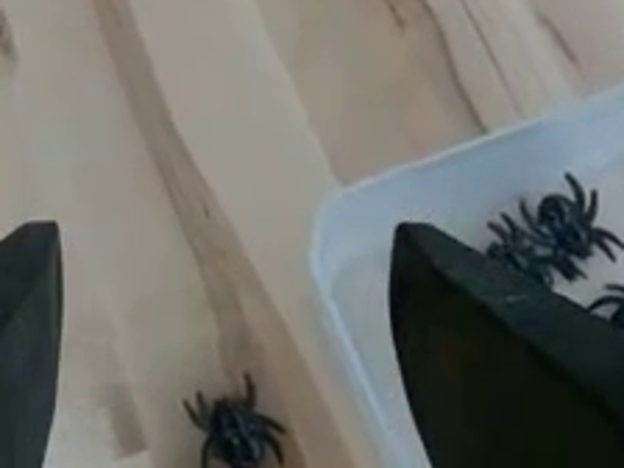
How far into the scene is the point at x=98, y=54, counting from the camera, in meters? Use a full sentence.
Measured from the camera, the point at x=98, y=54 is 0.312 meters away.
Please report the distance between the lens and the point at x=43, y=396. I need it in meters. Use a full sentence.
From where the picture was taken, the point at x=43, y=396 is about 0.092 meters away.
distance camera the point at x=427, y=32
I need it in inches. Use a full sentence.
In this image, the depth of the point at x=427, y=32 is roughly 12.8 inches.
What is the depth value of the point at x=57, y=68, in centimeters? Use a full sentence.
Along the camera's viewing axis, the point at x=57, y=68 is 31.0 centimeters out.
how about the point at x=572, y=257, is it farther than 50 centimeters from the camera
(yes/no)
No.
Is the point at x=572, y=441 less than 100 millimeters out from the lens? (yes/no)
Yes.
